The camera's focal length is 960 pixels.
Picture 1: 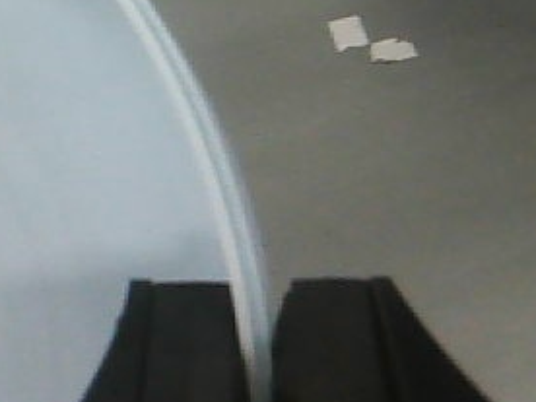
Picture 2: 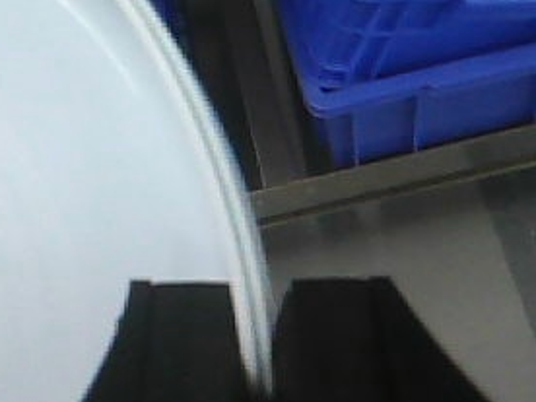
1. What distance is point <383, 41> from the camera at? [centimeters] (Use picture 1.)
147 centimeters
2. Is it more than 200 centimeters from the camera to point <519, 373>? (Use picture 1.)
No
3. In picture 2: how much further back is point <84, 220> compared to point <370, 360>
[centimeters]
10 centimeters
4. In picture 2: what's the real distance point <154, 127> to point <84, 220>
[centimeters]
5 centimeters
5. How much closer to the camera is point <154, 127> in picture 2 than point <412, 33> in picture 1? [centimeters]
131 centimeters
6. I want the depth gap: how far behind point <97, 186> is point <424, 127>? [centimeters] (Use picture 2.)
83 centimeters
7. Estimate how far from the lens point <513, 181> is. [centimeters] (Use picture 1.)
130 centimeters
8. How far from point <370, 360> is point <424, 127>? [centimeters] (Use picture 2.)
94 centimeters
